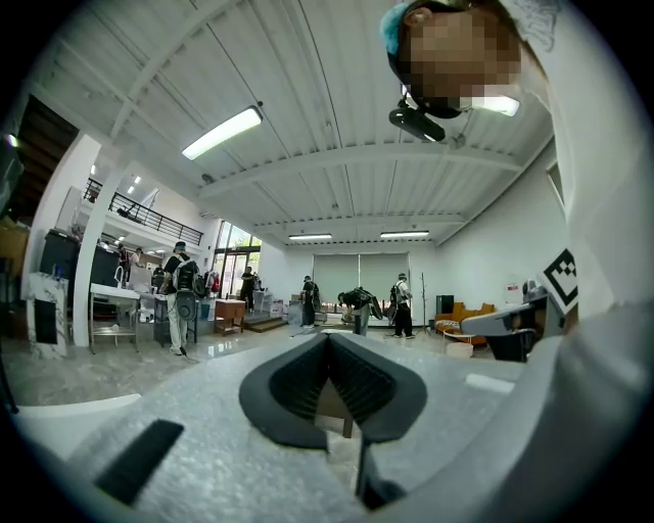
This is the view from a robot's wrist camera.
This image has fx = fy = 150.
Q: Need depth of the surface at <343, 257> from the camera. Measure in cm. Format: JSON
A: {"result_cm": 543.9}
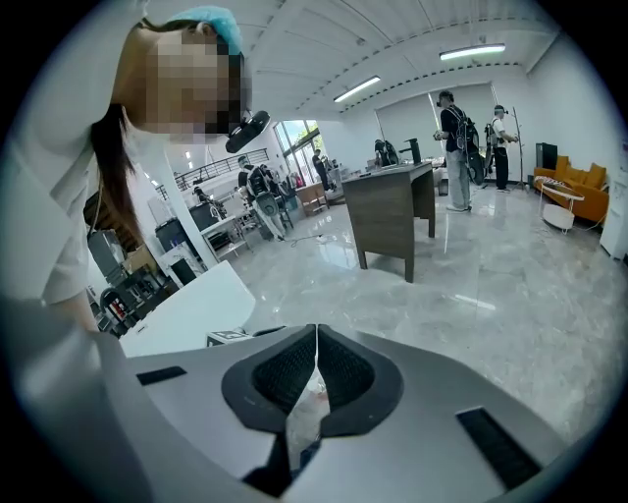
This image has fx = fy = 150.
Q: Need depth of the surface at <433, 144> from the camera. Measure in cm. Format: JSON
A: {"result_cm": 299.5}
